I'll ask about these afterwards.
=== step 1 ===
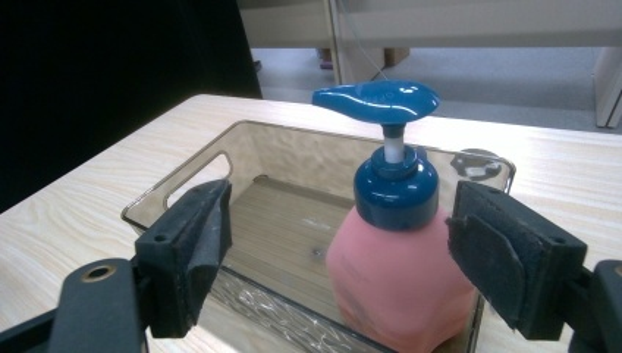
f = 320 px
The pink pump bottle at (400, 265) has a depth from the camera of 14.0 cm.
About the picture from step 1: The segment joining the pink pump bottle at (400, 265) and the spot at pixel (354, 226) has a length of 2.8 cm.
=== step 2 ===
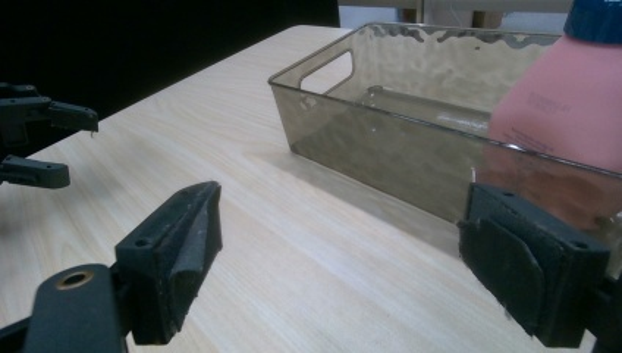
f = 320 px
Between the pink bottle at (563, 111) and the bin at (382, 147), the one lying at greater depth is the bin.
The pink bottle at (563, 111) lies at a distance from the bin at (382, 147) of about 10.1 cm.
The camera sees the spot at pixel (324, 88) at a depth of 40.9 cm.
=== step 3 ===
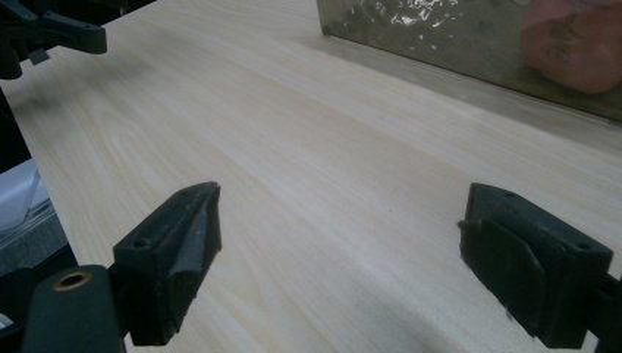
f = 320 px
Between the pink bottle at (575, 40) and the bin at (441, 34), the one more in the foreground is the pink bottle.
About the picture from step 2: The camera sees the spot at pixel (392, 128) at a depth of 20.2 cm.
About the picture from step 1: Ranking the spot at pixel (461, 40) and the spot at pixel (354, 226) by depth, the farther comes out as the spot at pixel (461, 40).
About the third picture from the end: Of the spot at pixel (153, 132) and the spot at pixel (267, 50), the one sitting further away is the spot at pixel (267, 50).
